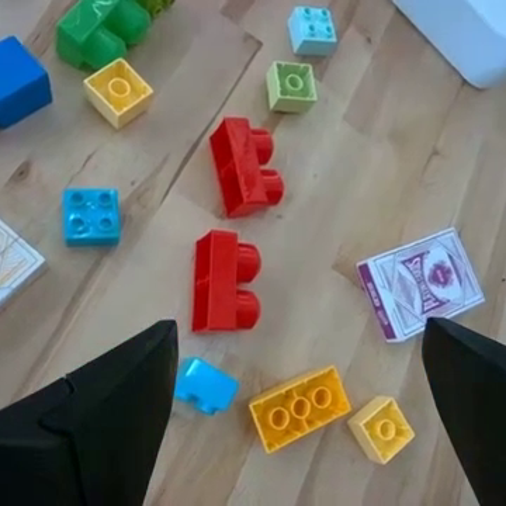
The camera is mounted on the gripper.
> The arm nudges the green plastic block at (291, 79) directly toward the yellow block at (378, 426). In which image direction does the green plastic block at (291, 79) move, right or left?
right
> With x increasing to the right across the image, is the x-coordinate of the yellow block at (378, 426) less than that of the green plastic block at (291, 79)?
no
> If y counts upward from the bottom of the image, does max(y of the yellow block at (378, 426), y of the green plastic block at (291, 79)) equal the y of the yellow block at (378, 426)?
no
